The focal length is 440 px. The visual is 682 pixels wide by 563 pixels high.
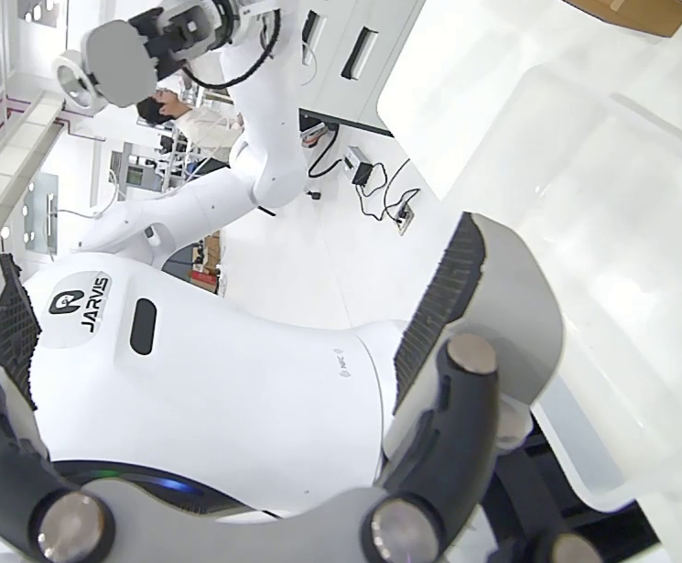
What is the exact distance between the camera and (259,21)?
1.341 feet

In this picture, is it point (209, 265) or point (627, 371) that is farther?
point (209, 265)

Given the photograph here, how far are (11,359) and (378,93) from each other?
1.194 m

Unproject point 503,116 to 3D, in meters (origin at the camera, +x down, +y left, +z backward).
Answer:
(-0.155, -0.150, -0.431)

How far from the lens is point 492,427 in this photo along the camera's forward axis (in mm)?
75

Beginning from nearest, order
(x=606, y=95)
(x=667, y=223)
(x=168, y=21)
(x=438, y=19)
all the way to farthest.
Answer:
(x=168, y=21) < (x=667, y=223) < (x=606, y=95) < (x=438, y=19)

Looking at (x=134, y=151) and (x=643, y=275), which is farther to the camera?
(x=134, y=151)

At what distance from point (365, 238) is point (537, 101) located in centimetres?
197.0

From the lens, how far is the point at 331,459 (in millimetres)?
453

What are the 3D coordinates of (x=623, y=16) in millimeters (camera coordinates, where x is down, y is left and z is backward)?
(-216, -234, -375)

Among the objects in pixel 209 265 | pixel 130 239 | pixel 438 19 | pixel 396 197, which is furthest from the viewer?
pixel 209 265

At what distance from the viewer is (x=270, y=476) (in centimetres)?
42.4

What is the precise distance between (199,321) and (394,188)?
1.836 meters

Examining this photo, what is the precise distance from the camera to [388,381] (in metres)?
0.519

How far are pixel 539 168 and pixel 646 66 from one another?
0.437 ft

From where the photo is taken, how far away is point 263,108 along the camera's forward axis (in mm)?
530

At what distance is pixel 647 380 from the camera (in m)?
0.393

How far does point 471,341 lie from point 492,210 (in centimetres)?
51.8

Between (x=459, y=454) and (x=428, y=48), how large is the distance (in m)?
0.793

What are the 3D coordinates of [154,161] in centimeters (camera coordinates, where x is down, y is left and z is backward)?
(-149.0, 236.3, -508.6)

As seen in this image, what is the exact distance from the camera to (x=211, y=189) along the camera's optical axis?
609mm

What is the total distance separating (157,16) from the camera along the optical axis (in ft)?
0.966
